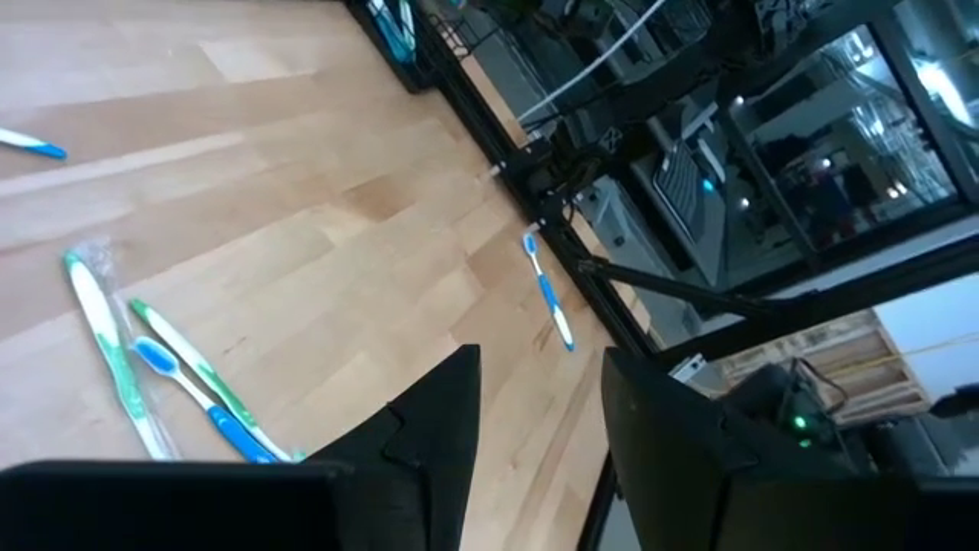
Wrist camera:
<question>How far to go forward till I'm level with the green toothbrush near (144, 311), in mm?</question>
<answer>The green toothbrush near (144, 311) is 216 mm ahead.</answer>
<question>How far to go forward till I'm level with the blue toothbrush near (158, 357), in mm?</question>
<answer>The blue toothbrush near (158, 357) is 195 mm ahead.</answer>
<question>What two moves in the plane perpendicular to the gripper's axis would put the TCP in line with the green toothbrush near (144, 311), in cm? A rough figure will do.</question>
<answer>Shift 25 cm to the left and 8 cm down.</answer>
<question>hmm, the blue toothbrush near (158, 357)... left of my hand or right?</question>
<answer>I'd say left.</answer>
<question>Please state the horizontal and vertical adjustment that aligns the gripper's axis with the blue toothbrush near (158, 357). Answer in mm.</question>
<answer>To center the blue toothbrush near (158, 357) on the tool axis, the gripper moves 237 mm to the left and 106 mm down.</answer>
